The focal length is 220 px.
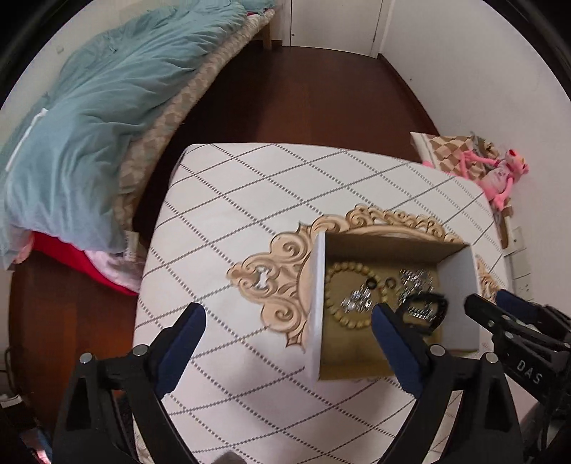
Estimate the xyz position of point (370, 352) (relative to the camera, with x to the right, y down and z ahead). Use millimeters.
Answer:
(90, 119, 203)

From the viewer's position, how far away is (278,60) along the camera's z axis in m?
1.31

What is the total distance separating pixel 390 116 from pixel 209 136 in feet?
3.38

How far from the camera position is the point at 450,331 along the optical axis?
0.623ft

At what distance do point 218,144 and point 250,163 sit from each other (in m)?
0.07

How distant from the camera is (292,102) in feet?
3.43

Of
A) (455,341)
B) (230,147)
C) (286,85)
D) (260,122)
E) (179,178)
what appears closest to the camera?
(455,341)

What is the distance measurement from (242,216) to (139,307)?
17.4 cm

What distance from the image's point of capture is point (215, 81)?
1.15 m

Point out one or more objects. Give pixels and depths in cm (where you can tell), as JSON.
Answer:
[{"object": "black bracelet", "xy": [428, 300]}, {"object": "bench", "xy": [250, 200], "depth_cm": 27.0}, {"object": "beaded bracelet", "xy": [343, 318]}, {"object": "dark wooden floor", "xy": [321, 93], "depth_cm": 109.9}, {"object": "pink plush toy", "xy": [500, 175]}, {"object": "rumpled teal duvet", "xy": [89, 118]}]

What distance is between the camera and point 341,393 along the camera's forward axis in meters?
0.19

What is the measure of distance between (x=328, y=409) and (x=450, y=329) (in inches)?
6.61

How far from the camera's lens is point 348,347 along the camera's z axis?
0.676 ft

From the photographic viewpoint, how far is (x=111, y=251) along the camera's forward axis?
0.855 feet

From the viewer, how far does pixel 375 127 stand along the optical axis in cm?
99.4

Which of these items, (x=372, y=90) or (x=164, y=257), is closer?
(x=164, y=257)

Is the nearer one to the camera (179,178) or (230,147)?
(179,178)

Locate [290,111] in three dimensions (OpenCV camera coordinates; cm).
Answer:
(1.8, -69.3, 100.9)
